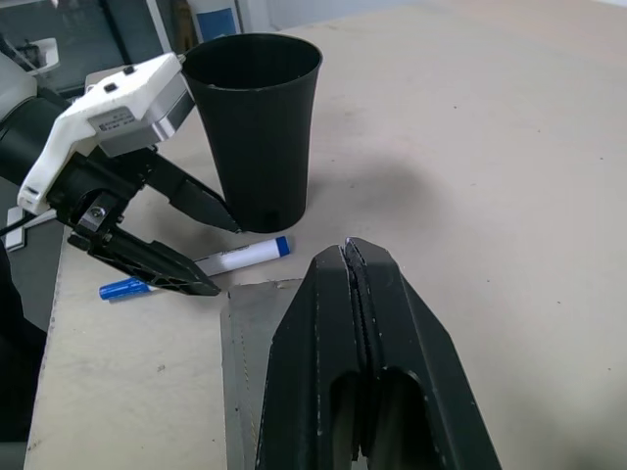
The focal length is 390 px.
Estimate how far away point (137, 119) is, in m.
0.176
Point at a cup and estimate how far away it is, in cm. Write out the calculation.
Position in the image: (260, 165)
Edge pixels: (235, 218), (255, 33)
Span in the image = √((255 - 235)² + (218 - 33)²) = 186 px
Real span ≈ 12.9 cm
Distance = focal length · real span / span in the image = 390 · 12.9 / 186 = 27.0 cm
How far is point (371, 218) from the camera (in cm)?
28.9
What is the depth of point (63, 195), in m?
0.196
